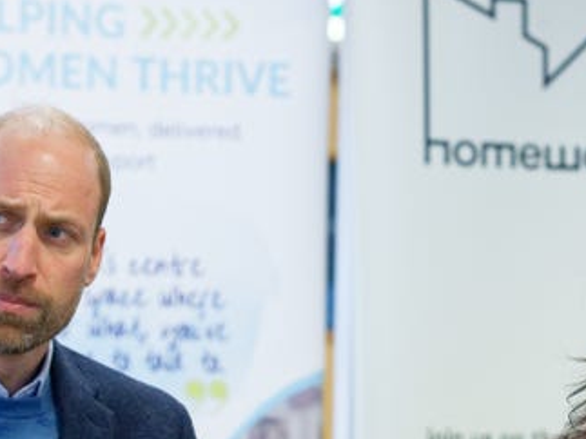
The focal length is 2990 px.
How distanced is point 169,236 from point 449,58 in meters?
0.98

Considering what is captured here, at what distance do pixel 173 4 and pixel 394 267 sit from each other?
924mm

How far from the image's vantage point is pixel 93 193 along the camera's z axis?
429 cm

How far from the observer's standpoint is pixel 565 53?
26.5 feet

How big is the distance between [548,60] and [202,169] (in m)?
1.10

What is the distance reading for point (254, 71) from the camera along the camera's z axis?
7629 millimetres

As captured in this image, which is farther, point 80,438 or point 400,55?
point 400,55

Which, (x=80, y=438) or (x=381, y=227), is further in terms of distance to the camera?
(x=381, y=227)

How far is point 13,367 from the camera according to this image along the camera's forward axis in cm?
420

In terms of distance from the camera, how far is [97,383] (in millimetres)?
4515

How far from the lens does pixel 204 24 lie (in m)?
7.57

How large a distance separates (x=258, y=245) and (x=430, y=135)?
0.61 meters

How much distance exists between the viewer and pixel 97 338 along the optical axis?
7.45m

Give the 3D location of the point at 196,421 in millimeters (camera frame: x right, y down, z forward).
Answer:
(-243, 511, 7547)

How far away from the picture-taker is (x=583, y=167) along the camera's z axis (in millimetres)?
8058

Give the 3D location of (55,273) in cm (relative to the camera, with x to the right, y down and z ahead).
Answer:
(-33, 7, 412)

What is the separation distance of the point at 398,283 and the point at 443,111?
48 centimetres

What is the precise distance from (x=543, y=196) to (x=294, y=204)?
77 centimetres

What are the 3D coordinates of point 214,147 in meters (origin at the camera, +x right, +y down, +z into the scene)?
(-0.20, -0.18, 7.56)

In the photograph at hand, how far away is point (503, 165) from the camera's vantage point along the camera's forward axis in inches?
314
